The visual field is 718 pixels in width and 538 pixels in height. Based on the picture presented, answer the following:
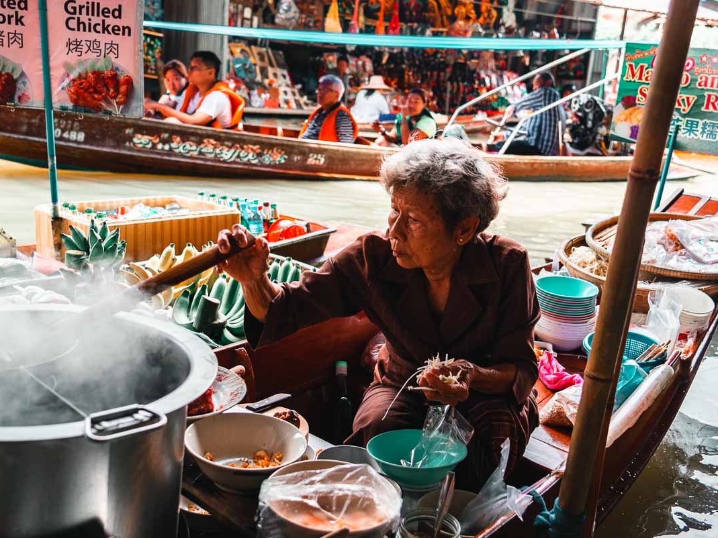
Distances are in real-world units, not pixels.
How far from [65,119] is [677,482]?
7.02m

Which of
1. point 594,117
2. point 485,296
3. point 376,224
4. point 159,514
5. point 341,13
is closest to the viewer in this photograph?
point 159,514

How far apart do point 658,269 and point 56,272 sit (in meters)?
3.52

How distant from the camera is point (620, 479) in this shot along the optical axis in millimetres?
2447

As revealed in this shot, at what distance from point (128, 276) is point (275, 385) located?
849 mm

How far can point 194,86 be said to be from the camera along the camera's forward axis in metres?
7.64

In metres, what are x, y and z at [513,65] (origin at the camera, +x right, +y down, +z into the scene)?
(3.94, -5.20, 17.13)

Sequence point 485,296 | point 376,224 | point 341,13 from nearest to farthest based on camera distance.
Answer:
1. point 485,296
2. point 376,224
3. point 341,13

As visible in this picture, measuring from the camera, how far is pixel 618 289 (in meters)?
1.33

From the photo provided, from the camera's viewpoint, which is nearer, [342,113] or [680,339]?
[680,339]

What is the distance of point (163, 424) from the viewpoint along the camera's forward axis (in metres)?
1.03

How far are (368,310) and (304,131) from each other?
6.90 m

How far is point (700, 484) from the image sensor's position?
10.2 feet

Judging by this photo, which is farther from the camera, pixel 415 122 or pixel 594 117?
pixel 594 117

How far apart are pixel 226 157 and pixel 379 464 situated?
6856mm

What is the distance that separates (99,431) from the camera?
981 millimetres

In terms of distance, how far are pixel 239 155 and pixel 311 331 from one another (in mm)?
5901

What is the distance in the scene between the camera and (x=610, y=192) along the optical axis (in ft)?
32.1

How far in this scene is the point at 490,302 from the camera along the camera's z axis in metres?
1.93

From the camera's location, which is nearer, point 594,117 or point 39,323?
point 39,323

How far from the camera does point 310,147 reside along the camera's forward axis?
27.3 ft

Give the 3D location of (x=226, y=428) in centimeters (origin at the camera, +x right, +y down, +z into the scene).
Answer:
(-32, 39, 164)

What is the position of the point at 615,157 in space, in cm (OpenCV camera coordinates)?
(391, -170, 1022)
